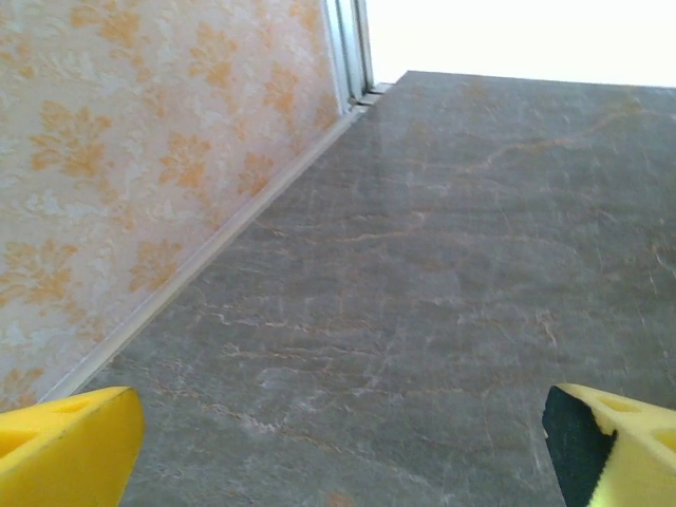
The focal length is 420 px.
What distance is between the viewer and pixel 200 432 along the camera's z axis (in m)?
0.217

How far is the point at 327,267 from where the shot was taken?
11.20 inches

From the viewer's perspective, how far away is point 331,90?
1.649 ft

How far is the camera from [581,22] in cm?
37.2

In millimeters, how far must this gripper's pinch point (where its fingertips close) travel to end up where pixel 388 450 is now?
118

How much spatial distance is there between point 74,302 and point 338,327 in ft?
0.681

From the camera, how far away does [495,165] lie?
0.332 meters

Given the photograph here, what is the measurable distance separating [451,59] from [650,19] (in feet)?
0.574

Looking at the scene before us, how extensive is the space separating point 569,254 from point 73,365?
1.202ft

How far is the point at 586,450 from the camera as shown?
77mm

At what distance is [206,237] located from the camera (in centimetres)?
40.2

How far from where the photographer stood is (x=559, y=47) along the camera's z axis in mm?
394

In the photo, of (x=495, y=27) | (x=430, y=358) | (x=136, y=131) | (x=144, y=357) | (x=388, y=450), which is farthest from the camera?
(x=495, y=27)

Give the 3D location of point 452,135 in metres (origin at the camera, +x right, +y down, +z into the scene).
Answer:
(0.108, -0.107, 0.373)

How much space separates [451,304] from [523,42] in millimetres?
313

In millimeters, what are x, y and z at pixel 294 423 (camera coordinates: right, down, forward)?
(-20, 86, 211)

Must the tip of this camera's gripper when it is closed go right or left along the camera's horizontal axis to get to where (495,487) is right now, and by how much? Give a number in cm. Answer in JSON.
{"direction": "right", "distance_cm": 6.8}

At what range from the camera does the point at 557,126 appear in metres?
0.355

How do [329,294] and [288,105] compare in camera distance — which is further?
[288,105]

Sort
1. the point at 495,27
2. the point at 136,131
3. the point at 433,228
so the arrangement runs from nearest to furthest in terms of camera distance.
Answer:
the point at 433,228 < the point at 136,131 < the point at 495,27

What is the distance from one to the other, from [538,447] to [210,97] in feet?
1.141

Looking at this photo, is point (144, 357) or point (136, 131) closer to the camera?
point (144, 357)

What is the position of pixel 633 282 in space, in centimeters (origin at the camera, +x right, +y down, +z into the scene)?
(17.1, 1.6, 23.4)

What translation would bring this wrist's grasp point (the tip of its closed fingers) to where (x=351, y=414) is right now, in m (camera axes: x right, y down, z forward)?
(0.008, 0.046, 0.116)

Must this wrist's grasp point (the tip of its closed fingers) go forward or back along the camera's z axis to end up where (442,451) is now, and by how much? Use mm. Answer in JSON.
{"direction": "forward", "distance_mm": 95}

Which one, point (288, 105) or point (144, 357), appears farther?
point (288, 105)

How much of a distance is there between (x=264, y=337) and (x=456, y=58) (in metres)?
0.377
